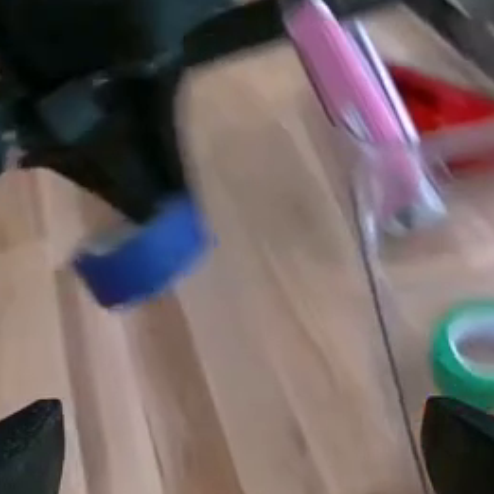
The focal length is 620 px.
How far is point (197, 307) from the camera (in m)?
0.432
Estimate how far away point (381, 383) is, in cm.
37.0
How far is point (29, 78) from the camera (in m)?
0.236
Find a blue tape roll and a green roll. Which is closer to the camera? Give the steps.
Blue tape roll: at (131, 262), depth: about 26.4 cm
Green roll: at (493, 324), depth: about 35.4 cm
Compare the depths: 26.4 < 35.4
Closer: blue tape roll
